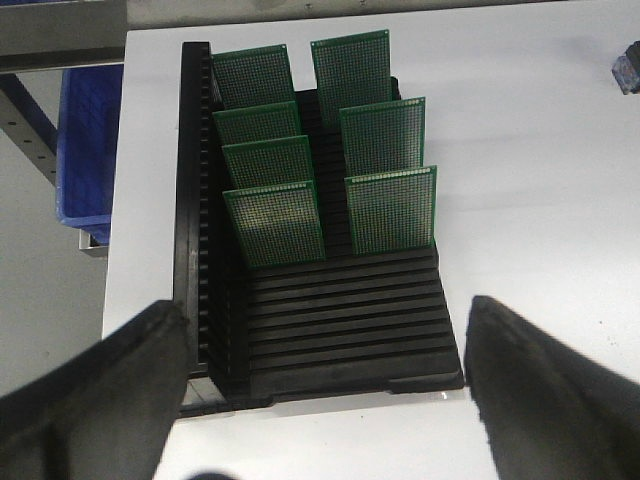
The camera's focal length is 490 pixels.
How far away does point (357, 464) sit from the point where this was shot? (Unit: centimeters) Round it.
The z-distance from the camera to point (357, 464) is 34 cm.

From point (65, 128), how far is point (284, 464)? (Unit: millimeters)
Going straight from point (65, 128) to point (284, 464) covers 727 mm.

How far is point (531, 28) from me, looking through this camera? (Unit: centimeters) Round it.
From the viewpoint of this photo, point (531, 28) is 51 cm away.

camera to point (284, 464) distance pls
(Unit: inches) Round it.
Point (284, 464) is at a depth of 13 in.

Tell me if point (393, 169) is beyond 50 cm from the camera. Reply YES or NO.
NO.

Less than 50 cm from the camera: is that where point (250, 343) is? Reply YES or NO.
YES.

